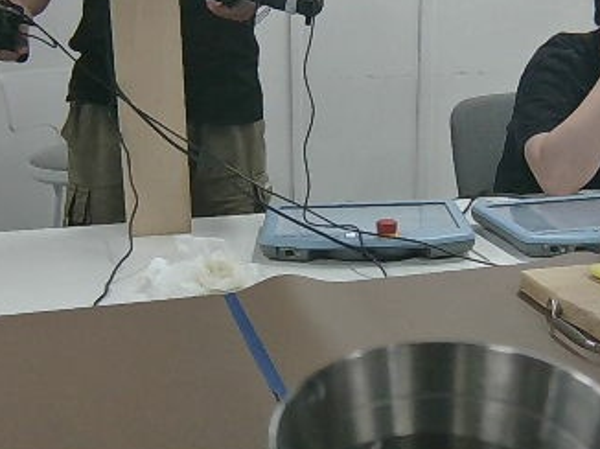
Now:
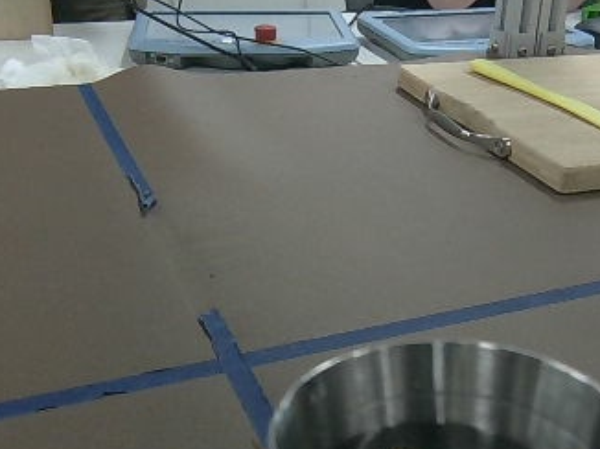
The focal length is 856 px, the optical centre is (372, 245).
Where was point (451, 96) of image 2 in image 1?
[574, 304]
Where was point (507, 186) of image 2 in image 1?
out of view
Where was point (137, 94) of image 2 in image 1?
[279, 306]
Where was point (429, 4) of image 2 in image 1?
[542, 190]
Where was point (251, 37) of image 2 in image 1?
[372, 231]
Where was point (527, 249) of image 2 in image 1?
out of view
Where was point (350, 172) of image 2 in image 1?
hidden
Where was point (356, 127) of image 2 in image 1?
[482, 336]
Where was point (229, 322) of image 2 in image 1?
out of view
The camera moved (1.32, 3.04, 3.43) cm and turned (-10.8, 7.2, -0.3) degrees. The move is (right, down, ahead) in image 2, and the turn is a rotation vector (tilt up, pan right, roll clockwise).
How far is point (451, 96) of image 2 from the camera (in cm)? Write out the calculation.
Same point in image 1: (574, 304)
Lens distortion: small
Corrected for the turn = (574, 304) rotated by (10.8, -7.2, 0.3) degrees = (464, 143)
Parallax in y = 143 − 96 = 47 px
Pixels from centre = 143 − 245 = -102 px
Depth = (focal length × move down − pixels from centre × move ahead) / parallax = (856 × 3.04 − (-102) × 3.43) / 47 = (2602.24 − (-349.86)) / 47 = 2952.1 / 47 = 62.8 cm
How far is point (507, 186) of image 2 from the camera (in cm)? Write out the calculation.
Same point in image 1: out of view, so can't triangulate
Depth by eye ≈ 52.1 cm
